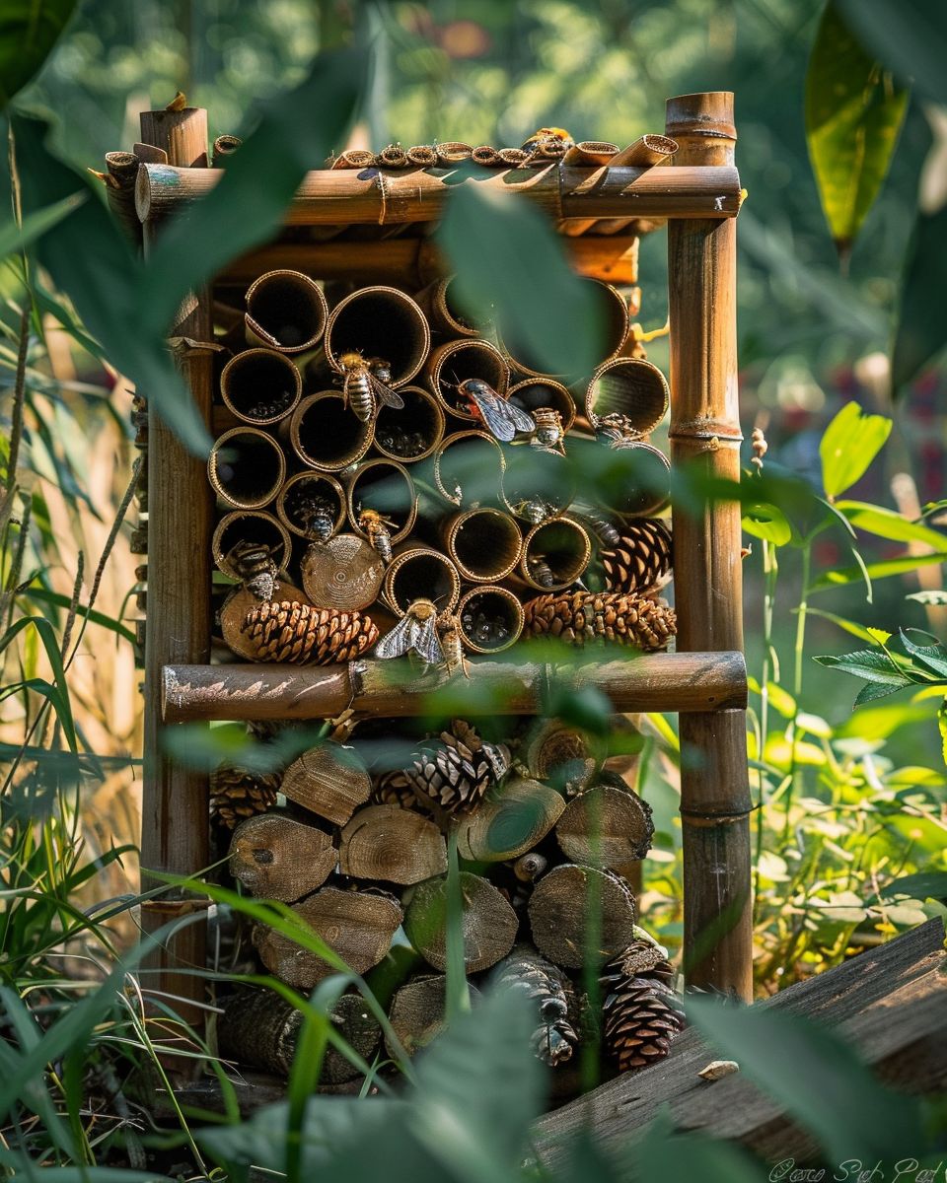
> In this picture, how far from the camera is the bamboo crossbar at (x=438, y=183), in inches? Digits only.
21.1
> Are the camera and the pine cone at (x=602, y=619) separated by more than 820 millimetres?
No
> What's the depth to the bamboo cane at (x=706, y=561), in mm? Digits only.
568
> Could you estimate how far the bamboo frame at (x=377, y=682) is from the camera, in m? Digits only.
0.543
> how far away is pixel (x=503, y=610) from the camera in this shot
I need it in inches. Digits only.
22.7
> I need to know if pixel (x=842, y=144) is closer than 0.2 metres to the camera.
No
